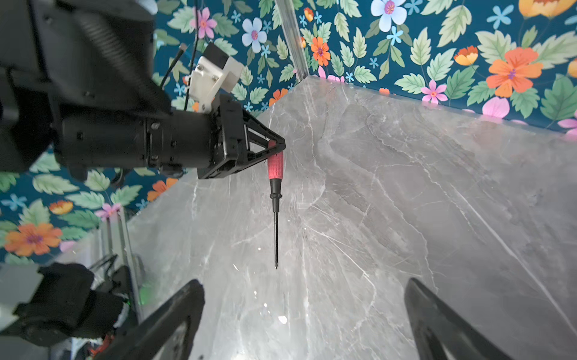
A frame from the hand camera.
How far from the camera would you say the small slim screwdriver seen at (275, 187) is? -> 10.8 inches
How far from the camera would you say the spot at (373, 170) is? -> 16.5 inches
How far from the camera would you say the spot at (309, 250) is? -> 14.0 inches
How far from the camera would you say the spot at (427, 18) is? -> 16.3 inches
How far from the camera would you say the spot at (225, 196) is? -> 19.5 inches
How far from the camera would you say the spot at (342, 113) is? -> 22.0 inches
